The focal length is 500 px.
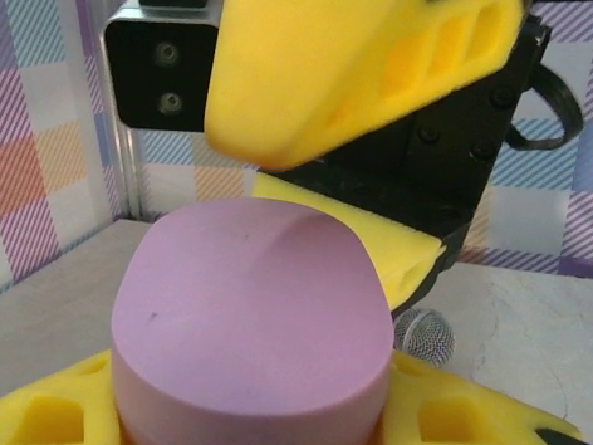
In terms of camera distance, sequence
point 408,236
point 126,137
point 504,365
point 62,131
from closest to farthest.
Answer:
point 408,236, point 504,365, point 62,131, point 126,137

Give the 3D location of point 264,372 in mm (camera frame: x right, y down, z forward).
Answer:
(-4, 17, 57)

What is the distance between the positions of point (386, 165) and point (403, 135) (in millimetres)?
12

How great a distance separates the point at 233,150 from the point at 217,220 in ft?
0.04

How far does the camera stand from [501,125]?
13.5 cm

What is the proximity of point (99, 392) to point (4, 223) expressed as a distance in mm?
630

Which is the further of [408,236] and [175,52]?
[175,52]

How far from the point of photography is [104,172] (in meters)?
0.78

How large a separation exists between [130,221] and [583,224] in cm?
63.2

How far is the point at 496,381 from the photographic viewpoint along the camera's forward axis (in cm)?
43.7

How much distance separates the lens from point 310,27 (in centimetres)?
7.1

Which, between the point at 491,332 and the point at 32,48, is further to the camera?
the point at 32,48

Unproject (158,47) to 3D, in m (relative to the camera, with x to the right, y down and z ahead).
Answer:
(-0.045, -0.058, 0.157)

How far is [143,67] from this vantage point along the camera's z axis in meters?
0.16

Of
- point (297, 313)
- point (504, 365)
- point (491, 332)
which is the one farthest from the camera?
point (491, 332)

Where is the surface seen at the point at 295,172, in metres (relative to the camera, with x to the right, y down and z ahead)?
(0.000, -0.015, 0.153)

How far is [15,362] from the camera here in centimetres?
45.7

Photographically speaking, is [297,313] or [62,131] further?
[62,131]

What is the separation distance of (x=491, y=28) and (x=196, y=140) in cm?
71.1

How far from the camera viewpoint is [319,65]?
71mm

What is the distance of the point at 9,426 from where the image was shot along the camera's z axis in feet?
0.20

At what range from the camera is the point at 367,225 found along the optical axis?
0.448 feet

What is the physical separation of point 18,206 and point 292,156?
65.2cm
